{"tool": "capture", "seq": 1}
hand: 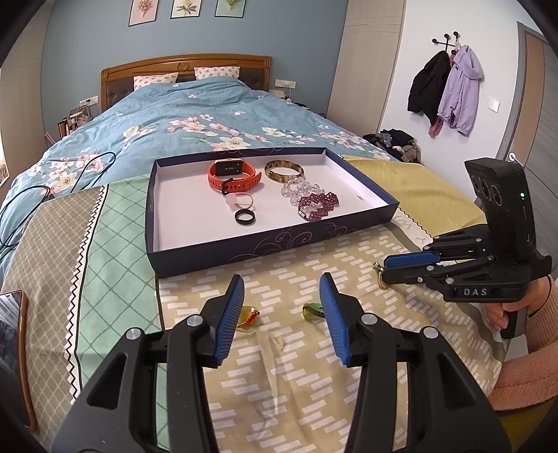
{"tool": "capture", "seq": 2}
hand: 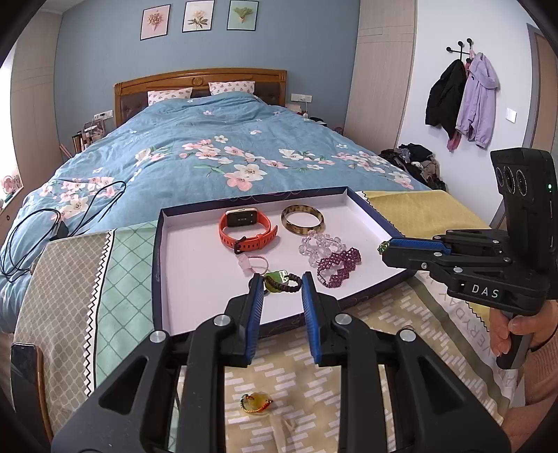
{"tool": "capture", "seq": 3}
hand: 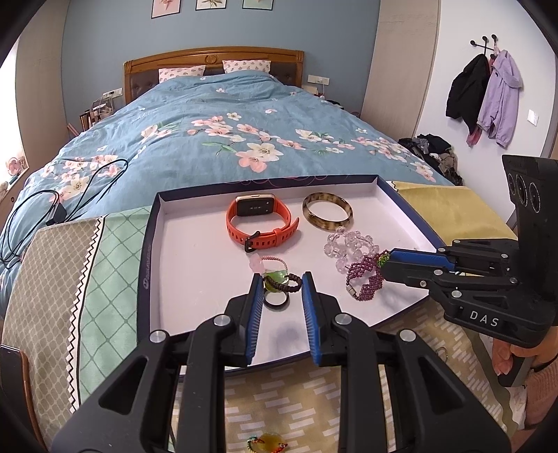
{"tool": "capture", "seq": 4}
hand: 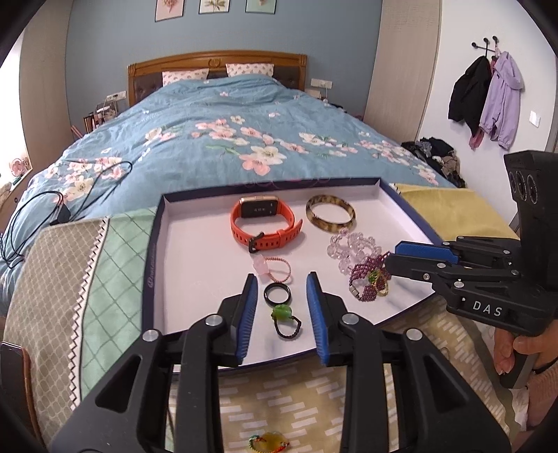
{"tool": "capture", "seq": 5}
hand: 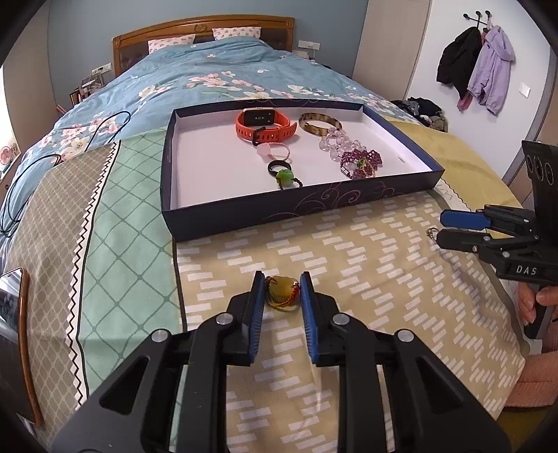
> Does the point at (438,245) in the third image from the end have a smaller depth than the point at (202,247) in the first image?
no
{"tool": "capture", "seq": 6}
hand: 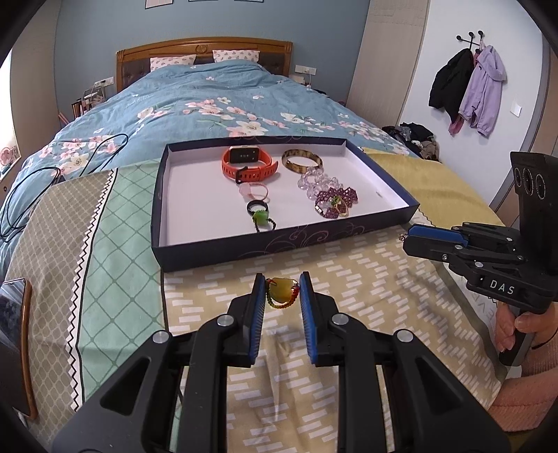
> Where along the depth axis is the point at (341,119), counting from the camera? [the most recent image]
~36.9 inches
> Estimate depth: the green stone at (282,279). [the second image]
~4.9 inches
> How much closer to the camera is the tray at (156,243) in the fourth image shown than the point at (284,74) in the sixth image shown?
64.9 inches
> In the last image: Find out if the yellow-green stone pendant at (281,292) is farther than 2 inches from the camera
yes
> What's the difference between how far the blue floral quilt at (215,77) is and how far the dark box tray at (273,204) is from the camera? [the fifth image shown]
~18.5 inches
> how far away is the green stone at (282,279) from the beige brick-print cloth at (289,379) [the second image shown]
~3.7 inches
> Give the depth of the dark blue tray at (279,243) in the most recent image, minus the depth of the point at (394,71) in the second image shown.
-51.7 inches
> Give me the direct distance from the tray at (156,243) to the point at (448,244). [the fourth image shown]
~10.3 inches
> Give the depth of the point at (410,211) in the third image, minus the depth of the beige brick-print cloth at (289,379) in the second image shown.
4.0 inches
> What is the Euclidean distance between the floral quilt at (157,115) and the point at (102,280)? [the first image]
~32.8 inches
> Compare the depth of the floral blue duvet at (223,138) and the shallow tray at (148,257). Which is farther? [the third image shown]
the floral blue duvet
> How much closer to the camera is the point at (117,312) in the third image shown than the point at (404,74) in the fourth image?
53.3 inches
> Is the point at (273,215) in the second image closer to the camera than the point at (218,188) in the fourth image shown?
no
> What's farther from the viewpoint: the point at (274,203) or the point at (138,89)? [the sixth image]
the point at (138,89)
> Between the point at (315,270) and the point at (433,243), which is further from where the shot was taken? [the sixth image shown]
the point at (315,270)
